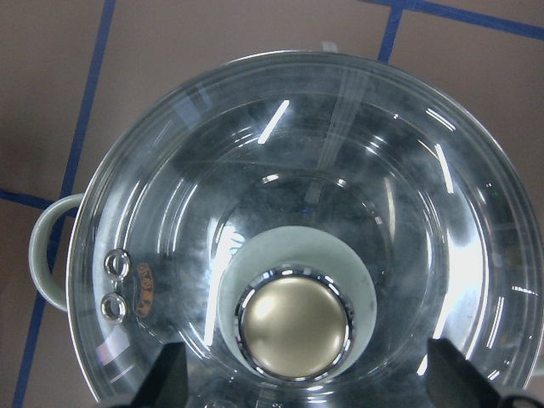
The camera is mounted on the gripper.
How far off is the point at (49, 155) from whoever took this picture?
34.9 cm.
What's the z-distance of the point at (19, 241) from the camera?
35.3 cm.
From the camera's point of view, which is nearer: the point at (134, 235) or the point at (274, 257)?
The point at (274, 257).
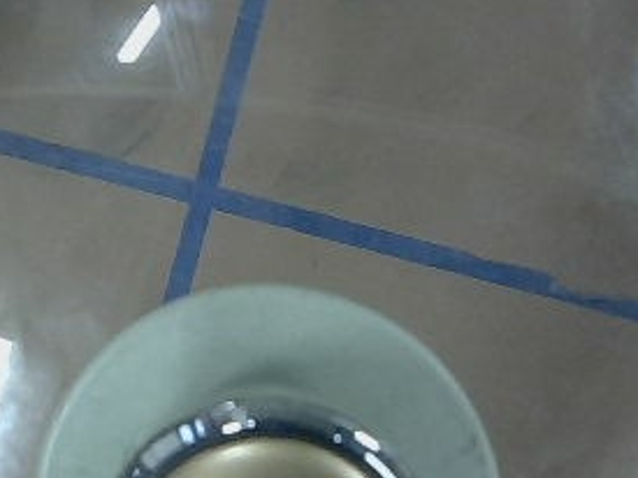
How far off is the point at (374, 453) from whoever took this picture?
14.0 cm.
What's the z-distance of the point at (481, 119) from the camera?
38.1 cm.
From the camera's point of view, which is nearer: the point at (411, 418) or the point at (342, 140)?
The point at (411, 418).
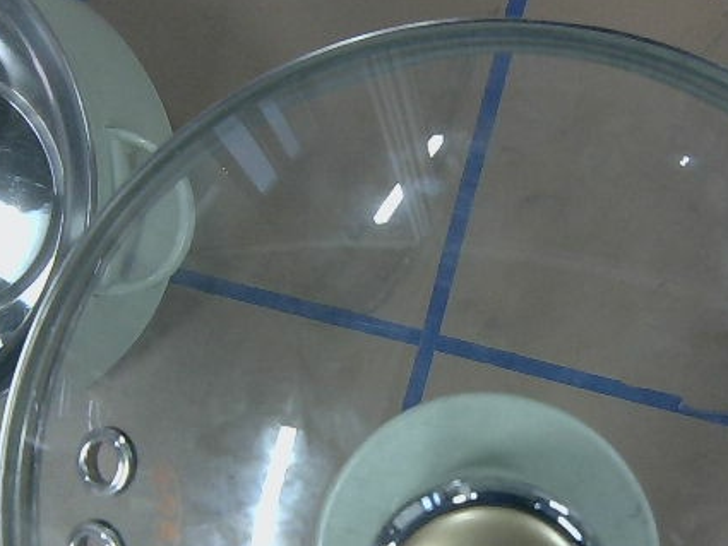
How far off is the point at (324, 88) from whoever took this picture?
20.5 cm.
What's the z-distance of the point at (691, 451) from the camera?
44.4 cm.
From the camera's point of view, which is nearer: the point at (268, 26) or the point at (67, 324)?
The point at (67, 324).
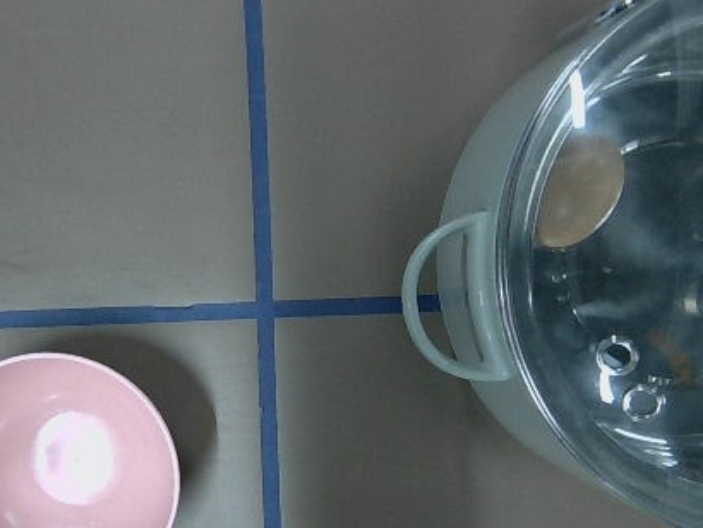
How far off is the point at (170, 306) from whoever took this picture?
44.8 cm.
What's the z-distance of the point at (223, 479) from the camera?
44.8 cm.
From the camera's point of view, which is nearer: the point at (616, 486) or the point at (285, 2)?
The point at (616, 486).
